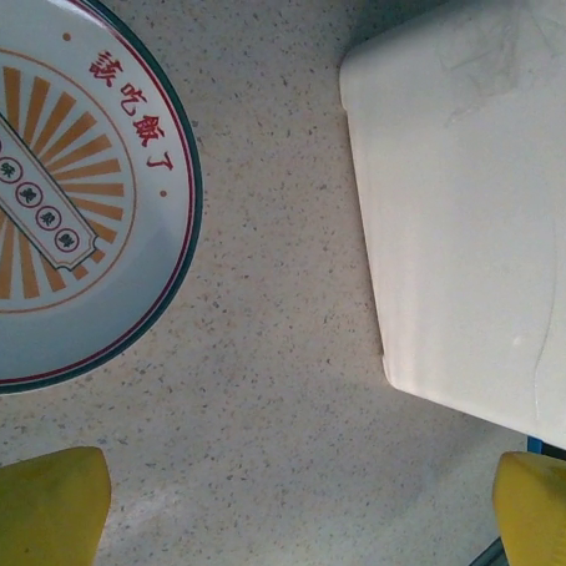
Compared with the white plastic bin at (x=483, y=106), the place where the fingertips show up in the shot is lower.
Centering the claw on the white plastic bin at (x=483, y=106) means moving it 10.0 cm to the right and 4.6 cm up.
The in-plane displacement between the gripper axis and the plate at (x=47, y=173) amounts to 11.6 cm to the left and 2.4 cm up.
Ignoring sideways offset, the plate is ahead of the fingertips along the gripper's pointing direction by 15.2 cm.
